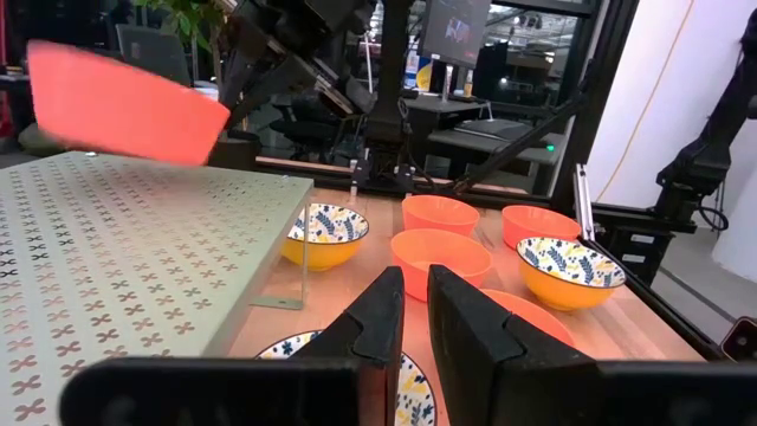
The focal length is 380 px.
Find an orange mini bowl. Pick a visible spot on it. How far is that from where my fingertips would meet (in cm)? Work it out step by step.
Where the fingertips would meet: at (417, 284), depth ≈ 11.0 cm
Orange mini bowl: at (558, 225), depth ≈ 61.9 cm
Ahead = object depth - fingertip depth = 61.9 - 11.0 = 50.9 cm
Right of the fingertips ≈ 27.7 cm
Down from the fingertips ≈ -0.5 cm
Distance = √(ahead² + right² + down²) = √(50.9² + 27.7² + (-0.5)²) = 58.0 cm
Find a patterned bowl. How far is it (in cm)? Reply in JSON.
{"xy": [416, 404], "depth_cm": 23.5}
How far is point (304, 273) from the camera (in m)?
0.389
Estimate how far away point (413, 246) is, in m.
0.498
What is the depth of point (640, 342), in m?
0.407
